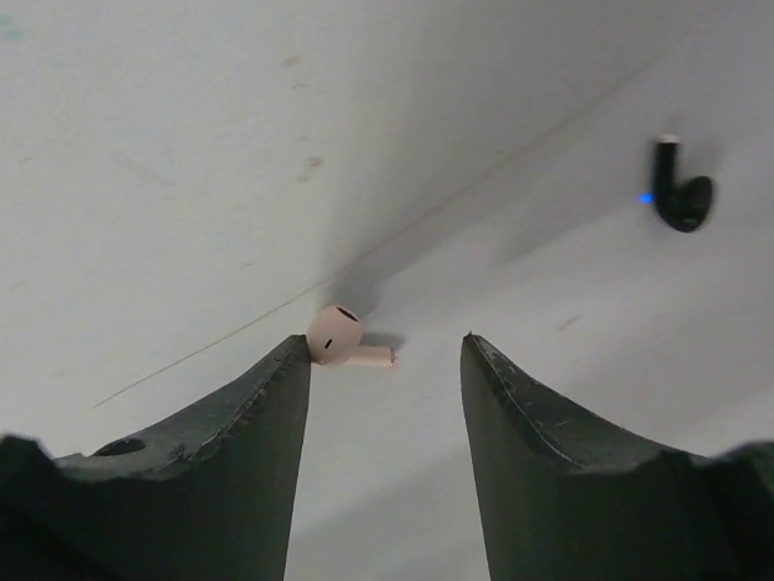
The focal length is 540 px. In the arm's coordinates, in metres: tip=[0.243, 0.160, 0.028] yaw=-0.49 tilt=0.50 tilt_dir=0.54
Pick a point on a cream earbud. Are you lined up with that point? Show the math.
Cream earbud: pixel (336, 330)
Spot straight below the gripper: (369, 315)
Gap right in the picture ~ -0.011 m
Gap up in the picture ~ -0.001 m
Picture right, in the arm's axes = (cos(yaw), sin(yaw)) = (cos(-0.49), sin(-0.49)) = (0.882, -0.471)
Picture up, in the arm's axes = (-sin(yaw), cos(yaw)) = (0.471, 0.882)
Move = gap right * picture right + gap up * picture up = -0.011 * (0.882, -0.471) + (-0.001) * (0.471, 0.882) = (-0.010, 0.004) m
Target = tip + move = (0.243, 0.160) + (-0.010, 0.004) = (0.233, 0.164) m
Length of the move = sqrt((-0.010)**2 + 0.004**2) = 0.011 m
Lined up (within 0.02 m)? 0.011 < 0.02, so yes
